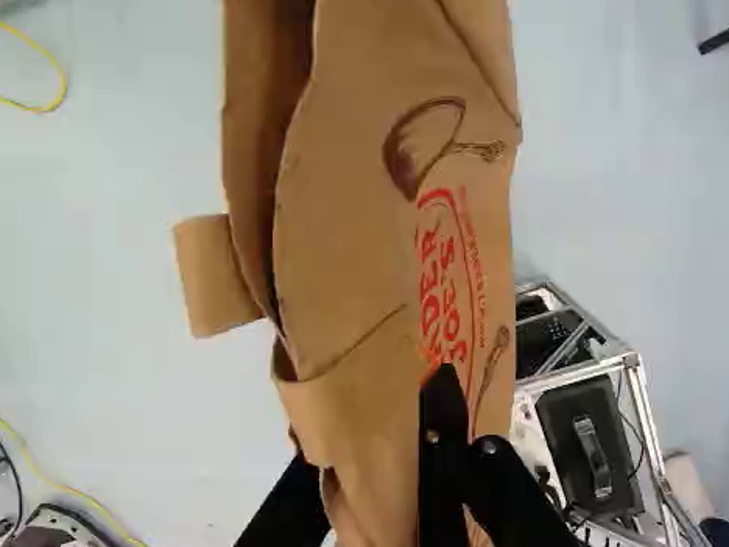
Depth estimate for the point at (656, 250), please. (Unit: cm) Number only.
98.0
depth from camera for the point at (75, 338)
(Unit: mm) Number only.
1429
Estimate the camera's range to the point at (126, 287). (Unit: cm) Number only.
133.4
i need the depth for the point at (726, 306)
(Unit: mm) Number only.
972
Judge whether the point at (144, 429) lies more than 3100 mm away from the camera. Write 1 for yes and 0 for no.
0
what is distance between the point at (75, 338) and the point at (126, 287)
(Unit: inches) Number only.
12.4
